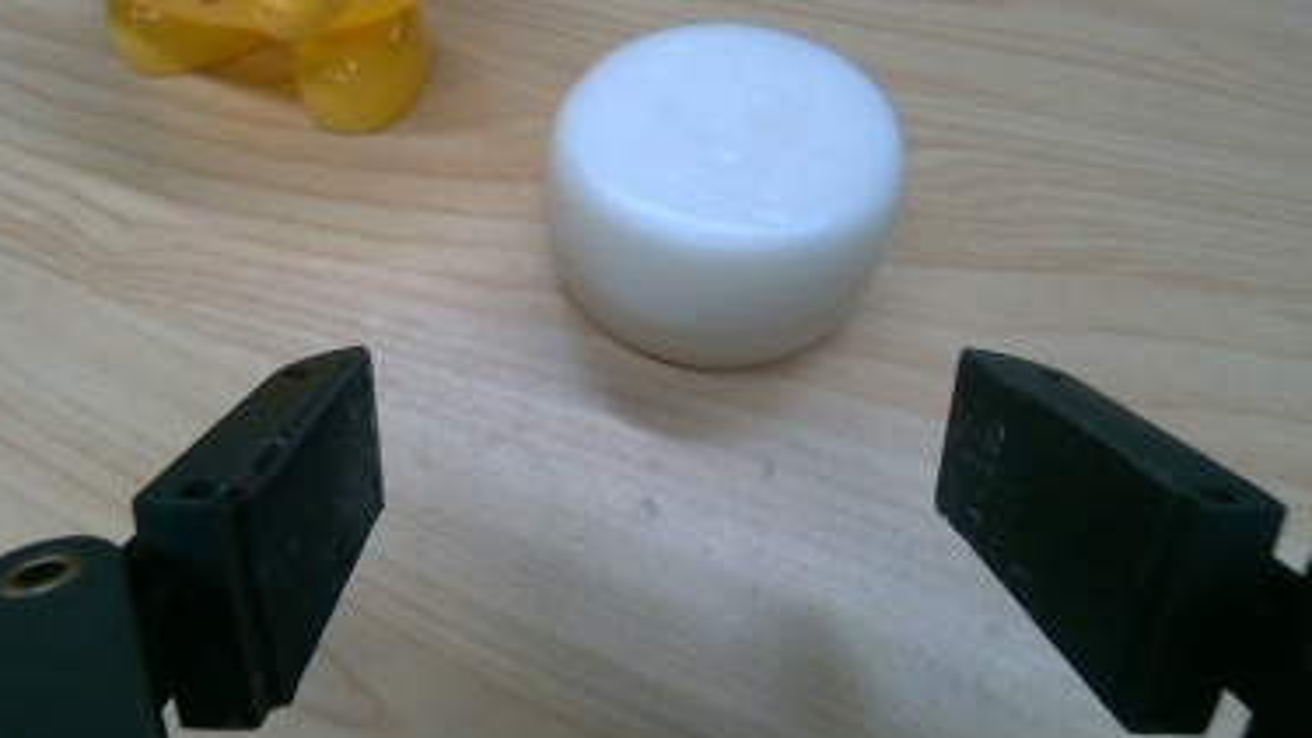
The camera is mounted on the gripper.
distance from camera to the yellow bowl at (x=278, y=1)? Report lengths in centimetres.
15.2 centimetres
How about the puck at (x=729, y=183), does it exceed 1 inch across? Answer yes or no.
yes
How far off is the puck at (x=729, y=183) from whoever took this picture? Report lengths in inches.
4.9 inches
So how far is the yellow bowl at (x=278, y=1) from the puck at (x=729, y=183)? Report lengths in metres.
0.100 metres
